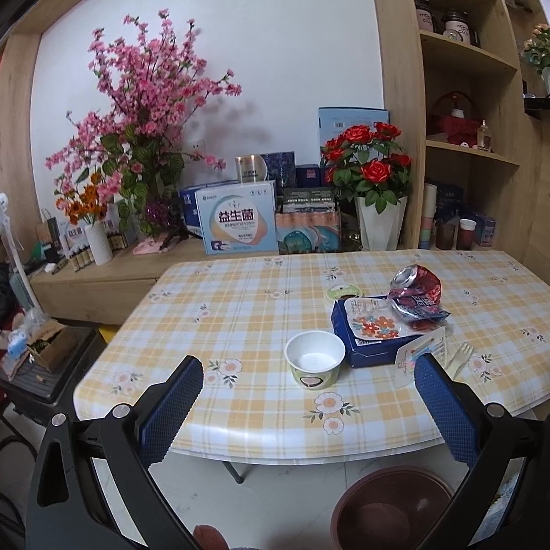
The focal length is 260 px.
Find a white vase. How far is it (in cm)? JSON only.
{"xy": [382, 222], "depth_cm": 77.4}
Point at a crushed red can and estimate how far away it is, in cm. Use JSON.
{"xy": [418, 284], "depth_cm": 45.9}
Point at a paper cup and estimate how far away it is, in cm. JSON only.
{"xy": [314, 360], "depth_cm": 40.1}
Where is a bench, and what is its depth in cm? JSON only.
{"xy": [232, 305], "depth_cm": 56.5}
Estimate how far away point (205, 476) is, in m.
0.60
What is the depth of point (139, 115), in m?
0.68
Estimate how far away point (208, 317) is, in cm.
52.8
